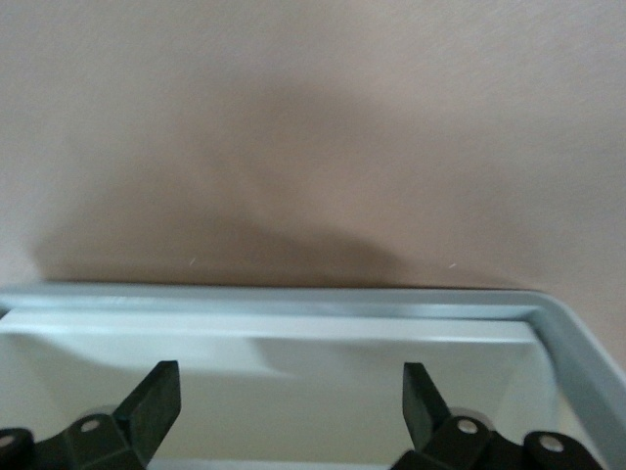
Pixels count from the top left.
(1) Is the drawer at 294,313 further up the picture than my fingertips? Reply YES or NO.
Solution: YES
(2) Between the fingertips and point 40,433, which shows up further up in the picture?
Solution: the fingertips
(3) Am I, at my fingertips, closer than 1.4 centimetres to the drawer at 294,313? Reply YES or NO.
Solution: NO
